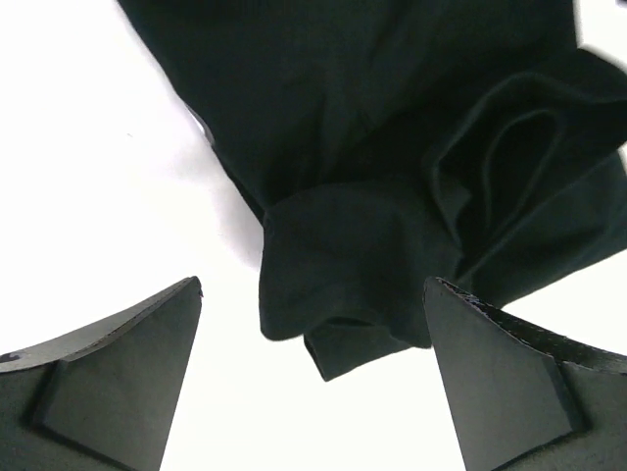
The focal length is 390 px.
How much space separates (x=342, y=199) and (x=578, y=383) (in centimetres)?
12.7

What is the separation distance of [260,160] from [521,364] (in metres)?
0.165

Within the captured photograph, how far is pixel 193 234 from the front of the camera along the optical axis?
9.39 inches

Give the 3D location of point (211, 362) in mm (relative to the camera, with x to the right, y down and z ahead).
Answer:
(-75, 83, 272)

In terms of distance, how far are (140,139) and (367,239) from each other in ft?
0.465

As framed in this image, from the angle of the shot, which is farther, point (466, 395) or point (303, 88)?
point (303, 88)

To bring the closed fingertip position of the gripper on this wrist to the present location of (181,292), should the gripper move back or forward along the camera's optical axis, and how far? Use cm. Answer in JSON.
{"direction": "back", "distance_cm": 2.4}

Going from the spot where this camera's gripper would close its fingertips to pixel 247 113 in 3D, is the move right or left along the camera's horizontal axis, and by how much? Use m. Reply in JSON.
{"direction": "left", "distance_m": 0.034}

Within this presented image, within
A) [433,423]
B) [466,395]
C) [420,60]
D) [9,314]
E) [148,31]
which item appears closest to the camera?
[466,395]

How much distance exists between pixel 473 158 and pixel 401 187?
0.047 m

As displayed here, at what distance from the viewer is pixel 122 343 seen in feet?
0.289

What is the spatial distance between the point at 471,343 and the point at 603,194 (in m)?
0.206

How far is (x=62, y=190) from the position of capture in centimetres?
21.7

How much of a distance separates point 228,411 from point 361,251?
184 mm

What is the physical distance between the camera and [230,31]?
0.602 feet

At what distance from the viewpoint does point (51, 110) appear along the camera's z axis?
20.3 centimetres

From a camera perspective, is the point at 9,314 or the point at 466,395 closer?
the point at 466,395

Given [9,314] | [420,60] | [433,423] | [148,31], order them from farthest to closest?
[433,423] → [9,314] → [420,60] → [148,31]

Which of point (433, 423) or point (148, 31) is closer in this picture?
point (148, 31)

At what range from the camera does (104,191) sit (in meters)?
0.221

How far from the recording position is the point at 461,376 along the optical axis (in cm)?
11.0

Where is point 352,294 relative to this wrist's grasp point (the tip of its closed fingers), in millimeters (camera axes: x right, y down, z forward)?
(20, 8, 46)

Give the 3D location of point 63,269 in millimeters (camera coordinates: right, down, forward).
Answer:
(-157, 14, 233)

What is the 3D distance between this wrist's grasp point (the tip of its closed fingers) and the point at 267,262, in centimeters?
4.1

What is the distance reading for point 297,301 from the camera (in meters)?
0.193

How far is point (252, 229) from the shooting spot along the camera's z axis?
24.4 cm

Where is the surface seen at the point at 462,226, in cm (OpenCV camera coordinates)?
(8.0, -1.1, 20.5)
